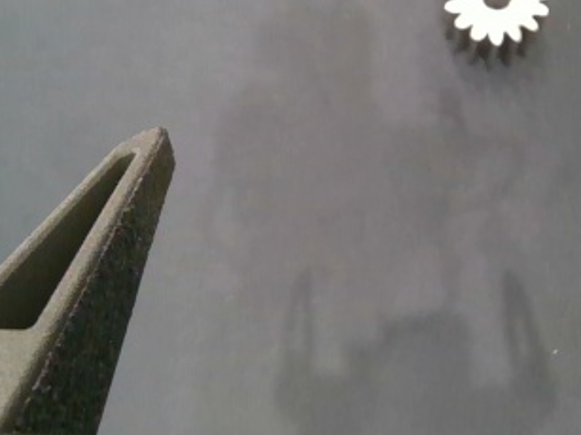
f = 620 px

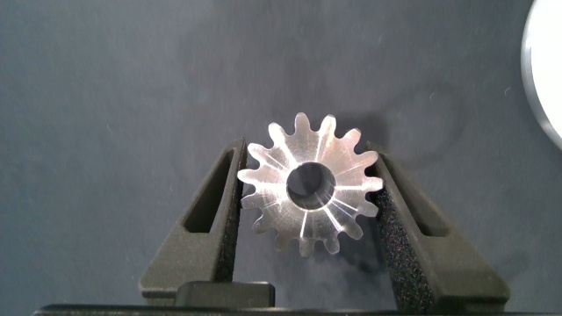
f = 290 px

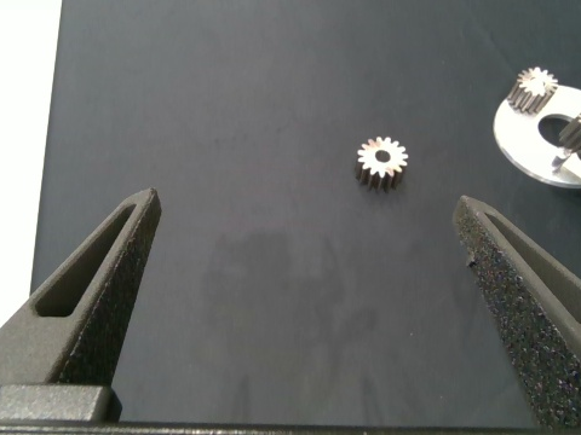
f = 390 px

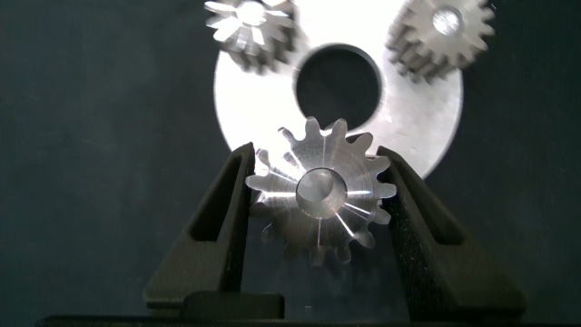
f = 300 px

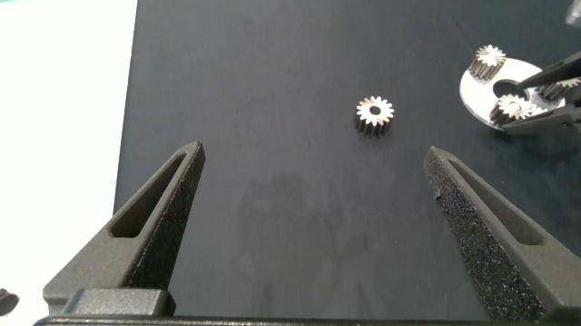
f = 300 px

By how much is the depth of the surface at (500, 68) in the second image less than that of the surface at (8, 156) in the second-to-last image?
0.028 meters
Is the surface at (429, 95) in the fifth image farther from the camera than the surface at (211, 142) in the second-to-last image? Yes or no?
yes
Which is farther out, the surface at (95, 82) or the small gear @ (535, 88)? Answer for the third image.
the surface at (95, 82)
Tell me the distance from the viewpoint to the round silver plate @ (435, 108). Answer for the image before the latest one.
~0.165 meters
